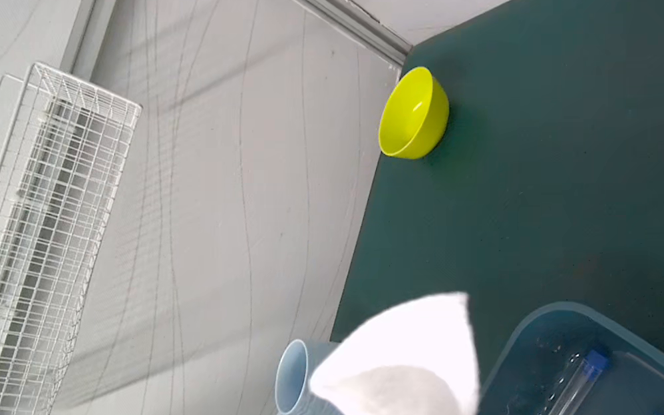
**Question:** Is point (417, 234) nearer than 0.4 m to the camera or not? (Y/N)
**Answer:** N

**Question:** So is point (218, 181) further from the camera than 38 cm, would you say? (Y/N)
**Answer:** Y

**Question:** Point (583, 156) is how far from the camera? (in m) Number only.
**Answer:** 0.388

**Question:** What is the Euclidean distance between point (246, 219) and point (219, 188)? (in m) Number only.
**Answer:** 0.054

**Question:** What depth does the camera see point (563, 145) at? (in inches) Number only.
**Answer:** 16.3

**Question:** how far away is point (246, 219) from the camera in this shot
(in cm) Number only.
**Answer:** 67.7

